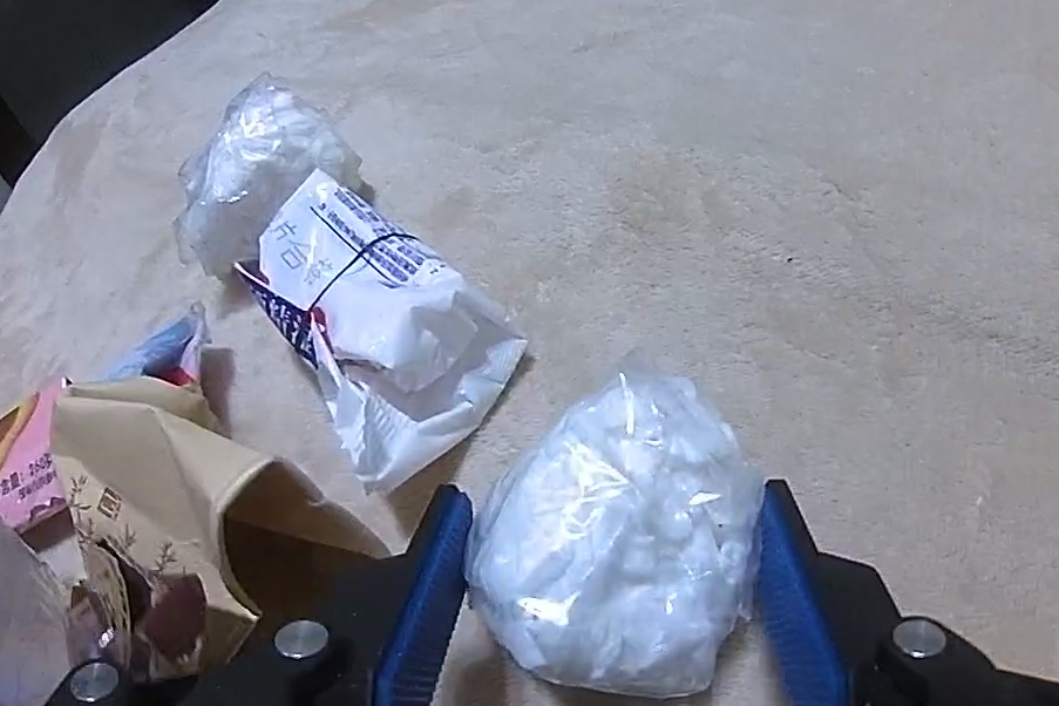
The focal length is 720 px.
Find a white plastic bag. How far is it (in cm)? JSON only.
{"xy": [616, 541], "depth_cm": 10.1}
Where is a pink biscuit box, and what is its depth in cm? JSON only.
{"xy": [4, 461], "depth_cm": 16.9}
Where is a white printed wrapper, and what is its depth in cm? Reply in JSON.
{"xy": [414, 355], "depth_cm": 14.5}
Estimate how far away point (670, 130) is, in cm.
20.4
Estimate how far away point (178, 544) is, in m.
0.13
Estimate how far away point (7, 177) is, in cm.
105.2
